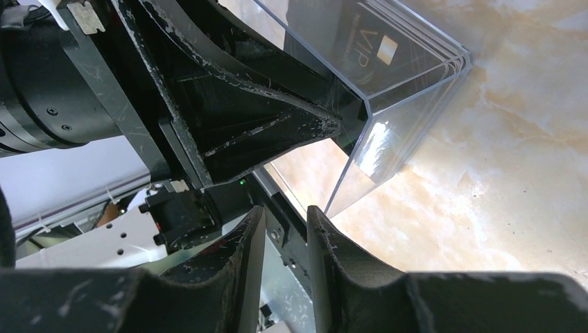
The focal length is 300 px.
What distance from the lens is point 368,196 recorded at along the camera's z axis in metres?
0.23

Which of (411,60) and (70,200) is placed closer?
(411,60)

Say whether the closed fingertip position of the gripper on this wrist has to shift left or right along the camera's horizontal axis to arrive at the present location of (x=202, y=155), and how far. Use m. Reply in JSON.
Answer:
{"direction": "left", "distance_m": 0.039}

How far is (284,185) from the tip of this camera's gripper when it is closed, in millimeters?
214

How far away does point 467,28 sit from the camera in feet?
0.39

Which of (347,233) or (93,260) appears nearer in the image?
(347,233)

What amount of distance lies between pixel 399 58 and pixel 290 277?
17.11 inches

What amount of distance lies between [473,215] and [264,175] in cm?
30.5

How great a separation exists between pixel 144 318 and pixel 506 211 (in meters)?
0.16

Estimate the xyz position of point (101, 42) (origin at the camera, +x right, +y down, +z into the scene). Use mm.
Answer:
(-65, -42, 99)

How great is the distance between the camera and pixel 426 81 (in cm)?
11.4

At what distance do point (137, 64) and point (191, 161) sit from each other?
0.05 m

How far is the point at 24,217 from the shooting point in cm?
64.2

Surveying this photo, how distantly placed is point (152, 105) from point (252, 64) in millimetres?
60

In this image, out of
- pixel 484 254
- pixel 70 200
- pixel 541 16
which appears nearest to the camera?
pixel 541 16

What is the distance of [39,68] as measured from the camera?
0.380ft

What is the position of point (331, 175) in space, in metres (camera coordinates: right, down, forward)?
(0.032, 0.006, 0.259)

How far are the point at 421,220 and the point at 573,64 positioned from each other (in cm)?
11.4

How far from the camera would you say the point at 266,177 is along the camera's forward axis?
1.392ft

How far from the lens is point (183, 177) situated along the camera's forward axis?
0.491 feet

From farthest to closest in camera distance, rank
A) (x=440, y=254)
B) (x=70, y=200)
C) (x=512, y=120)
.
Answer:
(x=70, y=200)
(x=440, y=254)
(x=512, y=120)

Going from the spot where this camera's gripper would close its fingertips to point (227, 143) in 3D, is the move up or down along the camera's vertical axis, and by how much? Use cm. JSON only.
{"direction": "up", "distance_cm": 3.3}

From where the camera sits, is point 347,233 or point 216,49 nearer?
point 216,49

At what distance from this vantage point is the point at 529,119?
11.4 cm

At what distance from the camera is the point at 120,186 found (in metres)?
0.71

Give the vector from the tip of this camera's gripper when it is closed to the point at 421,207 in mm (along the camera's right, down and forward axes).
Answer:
(82, 4, 35)

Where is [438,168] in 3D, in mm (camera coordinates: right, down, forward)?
(77, 0, 160)
